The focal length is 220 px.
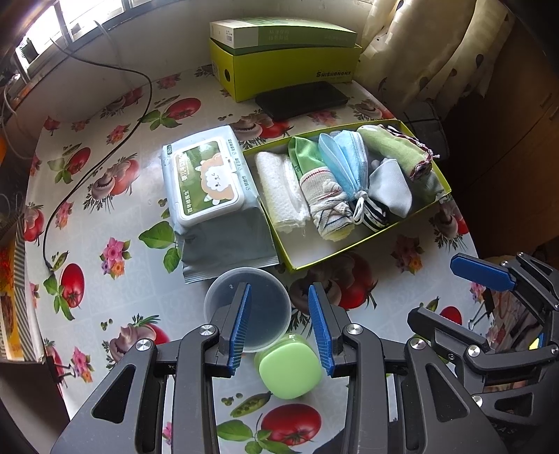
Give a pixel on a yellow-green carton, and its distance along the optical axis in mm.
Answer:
[289,66], 291 mm

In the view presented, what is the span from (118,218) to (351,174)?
30.6 centimetres

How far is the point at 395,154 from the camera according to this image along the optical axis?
0.225 metres

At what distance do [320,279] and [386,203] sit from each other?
112mm

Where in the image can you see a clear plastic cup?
(256, 307)

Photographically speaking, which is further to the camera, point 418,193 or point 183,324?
point 418,193

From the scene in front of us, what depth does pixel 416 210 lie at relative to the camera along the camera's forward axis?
0.843 feet

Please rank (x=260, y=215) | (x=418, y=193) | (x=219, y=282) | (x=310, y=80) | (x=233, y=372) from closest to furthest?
(x=233, y=372)
(x=219, y=282)
(x=260, y=215)
(x=418, y=193)
(x=310, y=80)

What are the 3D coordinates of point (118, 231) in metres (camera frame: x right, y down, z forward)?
(-0.218, -0.004, 0.234)

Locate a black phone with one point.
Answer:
(302,100)

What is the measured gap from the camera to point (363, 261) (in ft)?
0.795

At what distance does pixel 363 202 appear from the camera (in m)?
0.225

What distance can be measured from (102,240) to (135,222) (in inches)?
2.53

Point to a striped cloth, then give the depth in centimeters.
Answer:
[326, 206], 21.3 centimeters

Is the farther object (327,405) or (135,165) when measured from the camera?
(135,165)

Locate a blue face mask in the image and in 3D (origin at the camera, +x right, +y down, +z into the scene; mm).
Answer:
(345,162), at (75, -80, 222)

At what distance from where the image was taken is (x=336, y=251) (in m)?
0.240

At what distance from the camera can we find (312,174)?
224mm

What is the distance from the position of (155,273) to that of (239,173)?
0.501 ft

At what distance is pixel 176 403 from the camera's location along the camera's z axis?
0.140ft

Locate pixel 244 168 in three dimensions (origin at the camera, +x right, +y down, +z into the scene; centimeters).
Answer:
(-3.4, -6.5, 20.5)

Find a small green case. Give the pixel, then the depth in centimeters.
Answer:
[288, 367], 14.7 centimeters

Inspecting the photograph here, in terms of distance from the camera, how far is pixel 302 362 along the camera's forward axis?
149 mm
